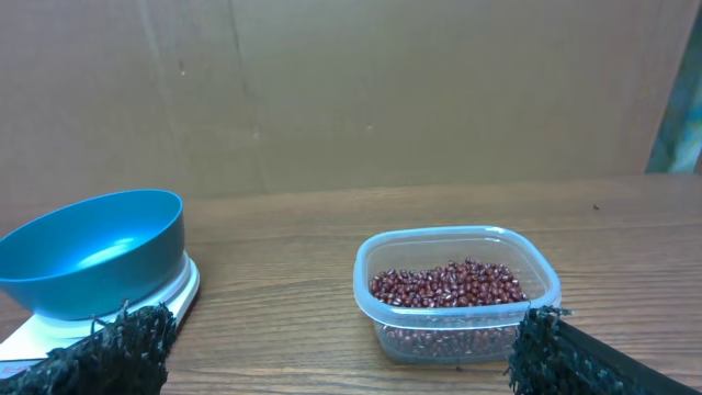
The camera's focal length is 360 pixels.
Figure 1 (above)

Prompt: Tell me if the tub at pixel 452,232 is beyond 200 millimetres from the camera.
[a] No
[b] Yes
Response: [b] Yes

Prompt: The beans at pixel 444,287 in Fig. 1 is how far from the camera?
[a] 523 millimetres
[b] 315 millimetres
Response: [b] 315 millimetres

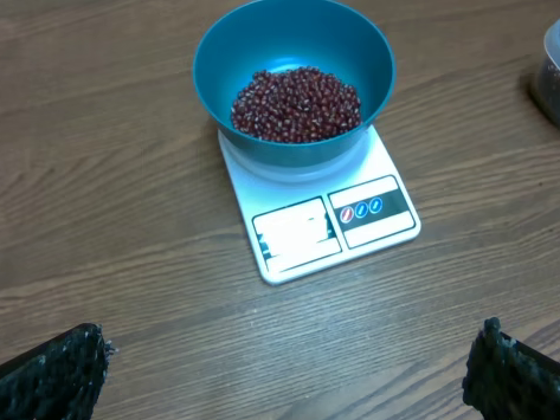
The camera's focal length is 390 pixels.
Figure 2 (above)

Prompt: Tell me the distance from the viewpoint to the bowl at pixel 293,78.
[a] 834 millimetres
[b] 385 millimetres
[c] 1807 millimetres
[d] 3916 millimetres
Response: [b] 385 millimetres

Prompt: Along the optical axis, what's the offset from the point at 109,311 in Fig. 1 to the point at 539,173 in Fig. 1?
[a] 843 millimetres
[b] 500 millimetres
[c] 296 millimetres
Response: [c] 296 millimetres

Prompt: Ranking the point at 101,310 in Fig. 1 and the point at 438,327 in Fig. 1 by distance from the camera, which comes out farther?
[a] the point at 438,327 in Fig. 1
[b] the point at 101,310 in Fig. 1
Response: [b] the point at 101,310 in Fig. 1

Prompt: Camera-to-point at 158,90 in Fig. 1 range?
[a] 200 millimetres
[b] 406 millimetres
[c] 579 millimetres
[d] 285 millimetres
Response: [c] 579 millimetres

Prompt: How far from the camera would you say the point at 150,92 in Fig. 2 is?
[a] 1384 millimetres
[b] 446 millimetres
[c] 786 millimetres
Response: [b] 446 millimetres

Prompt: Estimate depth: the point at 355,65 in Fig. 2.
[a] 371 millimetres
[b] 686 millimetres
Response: [a] 371 millimetres

